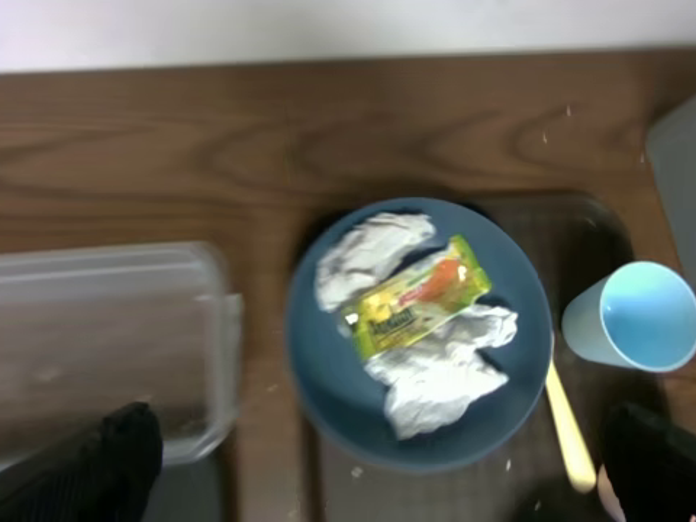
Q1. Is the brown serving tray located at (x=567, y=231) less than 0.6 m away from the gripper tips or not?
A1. Yes

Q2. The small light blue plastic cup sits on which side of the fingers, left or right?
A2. I'm going with right.

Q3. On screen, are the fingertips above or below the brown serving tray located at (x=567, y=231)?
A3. In the photo, the fingertips are below the brown serving tray located at (x=567, y=231).

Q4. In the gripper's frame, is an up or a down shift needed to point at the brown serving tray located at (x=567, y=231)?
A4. The gripper should go down.

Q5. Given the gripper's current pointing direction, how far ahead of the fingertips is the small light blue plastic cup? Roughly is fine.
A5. Roughly 0.25 m.

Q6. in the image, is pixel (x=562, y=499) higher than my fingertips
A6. No.

